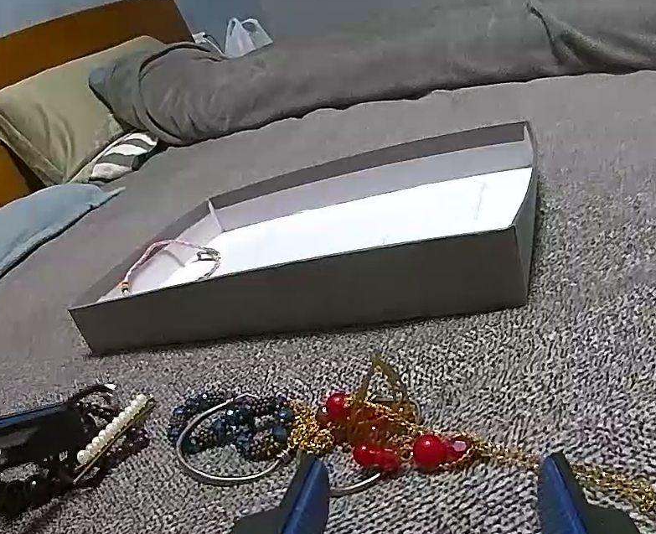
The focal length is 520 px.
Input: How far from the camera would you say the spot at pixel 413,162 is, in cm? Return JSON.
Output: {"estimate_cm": 38.3}
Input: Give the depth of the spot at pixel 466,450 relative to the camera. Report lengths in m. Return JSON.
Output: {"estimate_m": 0.134}
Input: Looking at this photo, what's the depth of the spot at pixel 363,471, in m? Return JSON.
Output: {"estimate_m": 0.153}
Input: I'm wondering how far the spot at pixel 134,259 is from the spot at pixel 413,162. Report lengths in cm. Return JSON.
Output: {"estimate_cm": 22.8}
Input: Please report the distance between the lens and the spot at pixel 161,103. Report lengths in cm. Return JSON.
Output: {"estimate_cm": 118.9}
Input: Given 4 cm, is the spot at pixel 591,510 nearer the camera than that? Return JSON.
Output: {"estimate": false}
